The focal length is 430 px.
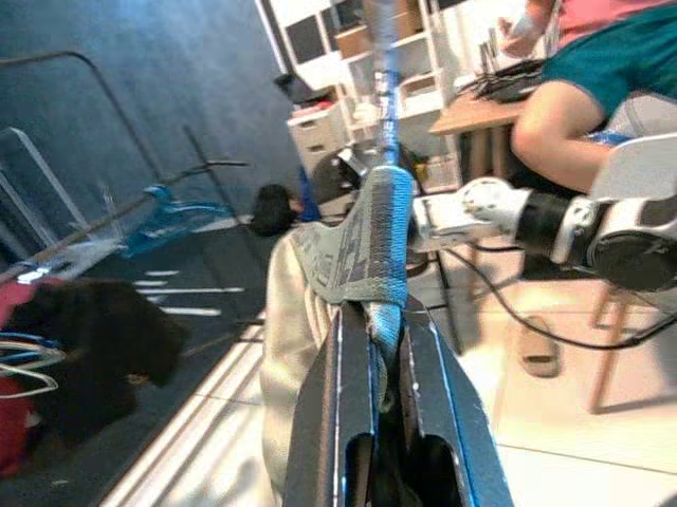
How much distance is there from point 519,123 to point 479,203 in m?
0.728

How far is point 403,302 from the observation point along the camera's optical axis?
0.276ft

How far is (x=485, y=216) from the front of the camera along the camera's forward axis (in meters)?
0.404

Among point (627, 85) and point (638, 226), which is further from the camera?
point (627, 85)

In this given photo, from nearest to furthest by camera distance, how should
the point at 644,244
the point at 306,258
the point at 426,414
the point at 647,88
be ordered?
1. the point at 426,414
2. the point at 306,258
3. the point at 644,244
4. the point at 647,88

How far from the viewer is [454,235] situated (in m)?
0.417

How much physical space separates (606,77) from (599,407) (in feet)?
2.617

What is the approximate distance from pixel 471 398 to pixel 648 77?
3.827 feet

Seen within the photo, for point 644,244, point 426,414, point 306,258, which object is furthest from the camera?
point 644,244

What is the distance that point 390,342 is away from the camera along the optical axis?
0.262 ft

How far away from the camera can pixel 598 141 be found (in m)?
0.999

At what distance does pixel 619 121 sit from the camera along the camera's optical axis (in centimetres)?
114.7

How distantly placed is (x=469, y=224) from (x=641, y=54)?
0.856m

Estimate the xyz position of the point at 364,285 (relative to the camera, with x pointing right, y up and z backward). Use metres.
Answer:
(0.004, -0.008, -0.086)

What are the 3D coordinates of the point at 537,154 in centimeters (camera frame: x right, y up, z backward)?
(45.2, 21.6, -99.8)

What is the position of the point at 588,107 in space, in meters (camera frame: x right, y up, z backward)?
(0.564, 0.323, -0.987)

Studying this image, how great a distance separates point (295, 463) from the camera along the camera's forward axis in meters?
0.064

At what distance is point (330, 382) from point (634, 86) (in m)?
1.193

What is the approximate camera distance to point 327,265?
0.405 feet

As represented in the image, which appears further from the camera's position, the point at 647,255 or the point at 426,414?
the point at 647,255

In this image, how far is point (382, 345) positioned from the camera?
0.261ft

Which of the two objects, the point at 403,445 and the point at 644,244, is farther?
the point at 644,244
